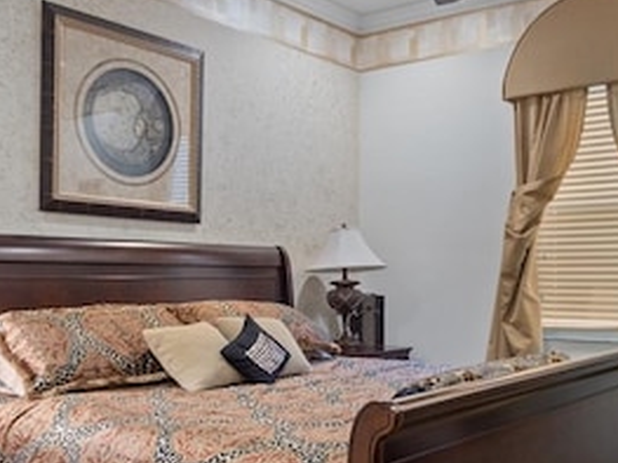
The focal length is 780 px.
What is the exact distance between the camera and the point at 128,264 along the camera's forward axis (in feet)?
13.3

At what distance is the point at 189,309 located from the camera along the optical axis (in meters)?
3.87

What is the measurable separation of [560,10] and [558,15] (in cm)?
3

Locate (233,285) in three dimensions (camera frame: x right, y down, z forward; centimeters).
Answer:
(-42, 32, 457)

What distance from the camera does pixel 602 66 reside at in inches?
173

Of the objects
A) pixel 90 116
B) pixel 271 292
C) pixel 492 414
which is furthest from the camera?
pixel 271 292

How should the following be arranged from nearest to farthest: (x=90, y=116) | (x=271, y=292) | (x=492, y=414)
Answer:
(x=492, y=414)
(x=90, y=116)
(x=271, y=292)

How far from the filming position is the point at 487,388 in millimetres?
2150

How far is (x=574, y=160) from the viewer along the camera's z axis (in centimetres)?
459

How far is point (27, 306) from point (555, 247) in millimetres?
2962

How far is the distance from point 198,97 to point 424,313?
2014 mm

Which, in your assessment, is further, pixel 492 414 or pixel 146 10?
pixel 146 10

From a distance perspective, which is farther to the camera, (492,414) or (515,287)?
(515,287)

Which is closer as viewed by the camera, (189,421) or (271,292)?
(189,421)

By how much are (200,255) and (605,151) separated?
7.90 ft

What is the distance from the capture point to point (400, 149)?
5.38m

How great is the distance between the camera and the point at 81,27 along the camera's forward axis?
399cm

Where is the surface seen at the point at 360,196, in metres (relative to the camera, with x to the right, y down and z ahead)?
(0.38, -0.24, 5.61)

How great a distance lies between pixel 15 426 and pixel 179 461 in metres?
0.90

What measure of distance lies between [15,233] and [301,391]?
1.54m

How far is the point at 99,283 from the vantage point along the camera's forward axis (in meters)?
3.90

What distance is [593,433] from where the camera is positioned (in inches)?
113

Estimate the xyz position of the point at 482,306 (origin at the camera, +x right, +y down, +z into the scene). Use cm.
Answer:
(112, 48, 492)
